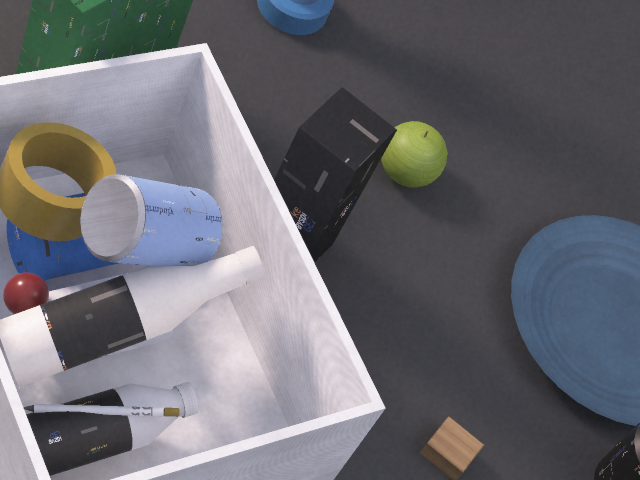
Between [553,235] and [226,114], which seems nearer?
[226,114]

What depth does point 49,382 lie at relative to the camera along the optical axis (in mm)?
1433

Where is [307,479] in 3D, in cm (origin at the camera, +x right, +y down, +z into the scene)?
(-1.1, 21.4, 140.6)

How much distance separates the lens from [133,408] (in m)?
1.360

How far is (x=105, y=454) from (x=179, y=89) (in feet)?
1.210

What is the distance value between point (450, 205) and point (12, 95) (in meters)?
0.512

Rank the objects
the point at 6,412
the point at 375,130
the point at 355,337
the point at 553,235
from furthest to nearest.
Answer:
the point at 553,235 → the point at 355,337 → the point at 375,130 → the point at 6,412

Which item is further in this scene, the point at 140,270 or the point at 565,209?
the point at 565,209

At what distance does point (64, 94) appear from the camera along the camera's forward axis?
56.84 inches

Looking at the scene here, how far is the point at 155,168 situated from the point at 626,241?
0.522m

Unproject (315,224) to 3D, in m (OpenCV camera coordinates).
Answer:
(-0.004, -0.015, 1.496)

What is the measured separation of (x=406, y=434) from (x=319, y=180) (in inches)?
10.46

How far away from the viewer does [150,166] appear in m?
1.598

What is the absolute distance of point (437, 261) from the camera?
5.400 ft

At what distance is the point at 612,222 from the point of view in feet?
5.635

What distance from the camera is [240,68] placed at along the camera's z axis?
1.709 metres

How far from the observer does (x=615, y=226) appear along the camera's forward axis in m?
1.718
